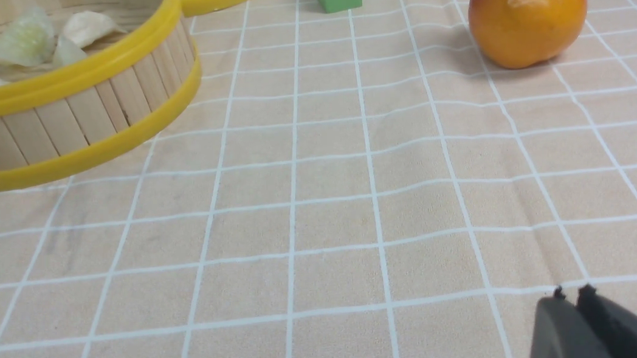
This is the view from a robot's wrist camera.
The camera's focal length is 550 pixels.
Along the viewing direction, how far away is the steamer? Answer n/a if you can't see it. -> 35.3 cm
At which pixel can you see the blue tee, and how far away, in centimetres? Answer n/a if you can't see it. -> n/a
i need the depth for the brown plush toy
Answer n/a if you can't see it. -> n/a
From the camera's point of view, is the point at (x=123, y=240) or the point at (x=146, y=45) farther away? -> The point at (x=146, y=45)
